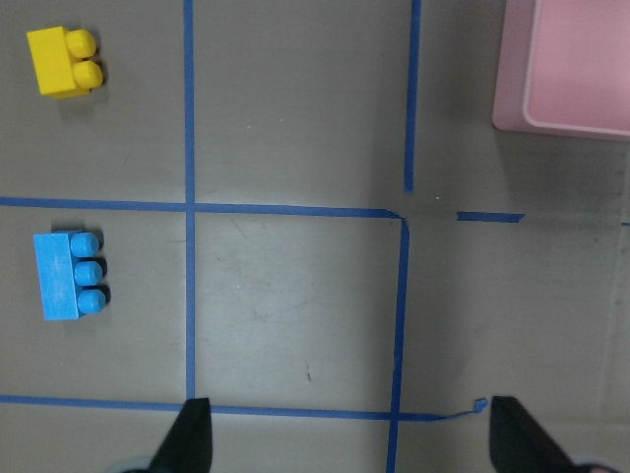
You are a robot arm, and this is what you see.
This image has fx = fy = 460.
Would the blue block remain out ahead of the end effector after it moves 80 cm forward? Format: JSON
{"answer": false}
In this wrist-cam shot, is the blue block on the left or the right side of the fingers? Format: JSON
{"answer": "left"}
